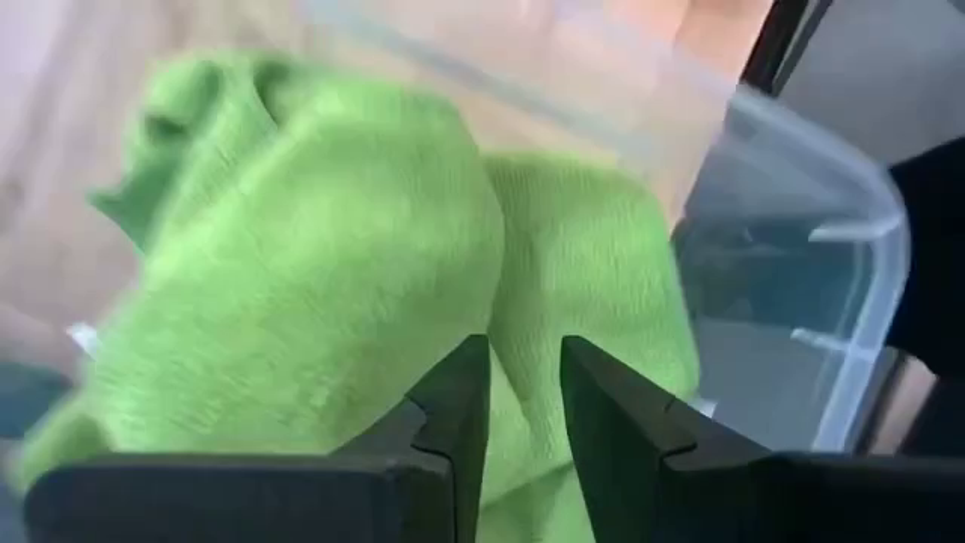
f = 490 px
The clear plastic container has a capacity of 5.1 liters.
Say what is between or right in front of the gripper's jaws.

A green cloth

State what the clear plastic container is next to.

The clear plastic container is next to the green cloth.

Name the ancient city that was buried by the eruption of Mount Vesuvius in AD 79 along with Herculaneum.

The city of Pompeii was buried along with Herculaneum.

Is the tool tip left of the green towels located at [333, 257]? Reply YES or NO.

NO

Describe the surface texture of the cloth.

Fine ribbed, fuzzy texture

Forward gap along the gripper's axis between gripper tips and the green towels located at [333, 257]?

15 mm

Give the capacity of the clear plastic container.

5.1 liters

